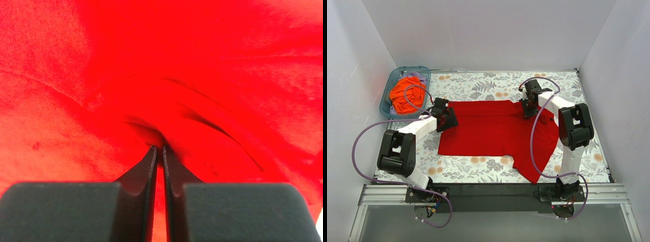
- the red cloth at (166,90) ahead of fingertips along the tool axis: 2.0 cm
